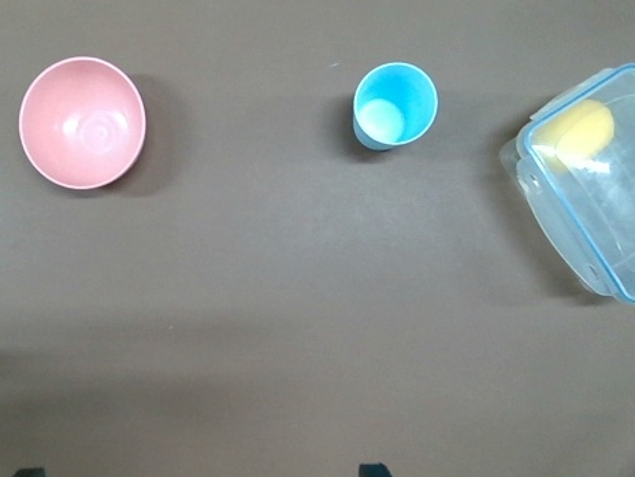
Question: For the pink bowl at x=82, y=113 to come early in a sideways sweep across the picture, which side should the sweep start on, left or right?
Answer: left

Question: Dragging the pink bowl at x=82, y=113 to the right in the image: toward the centre or away from the centre?
Answer: toward the centre

